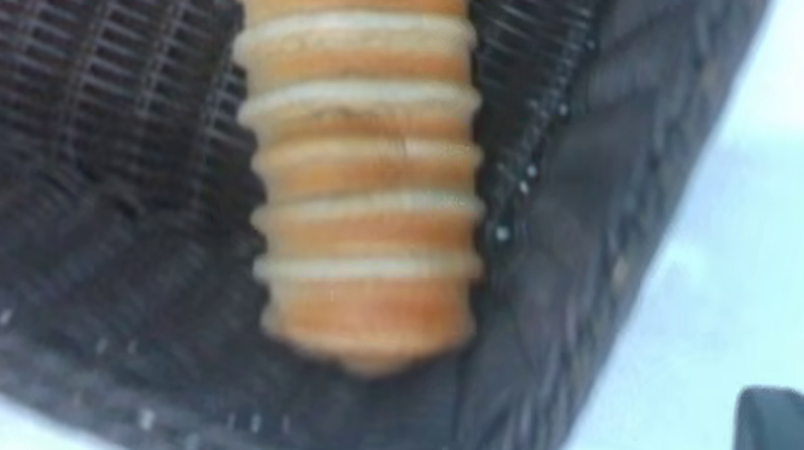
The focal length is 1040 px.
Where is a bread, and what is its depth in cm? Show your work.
Location: (354, 46)
Edges: (239, 111), (478, 98)
Size in the image = sqrt((478 - 239)^2 + (111 - 98)^2) = 239 px
Physical size ≈ 6.5 cm
Depth = focal length * physical size / size in the image = 1040 * 6.5 / 239 = 28.3 cm
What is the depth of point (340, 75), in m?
0.27
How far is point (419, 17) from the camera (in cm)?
27.9
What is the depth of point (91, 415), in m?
0.23
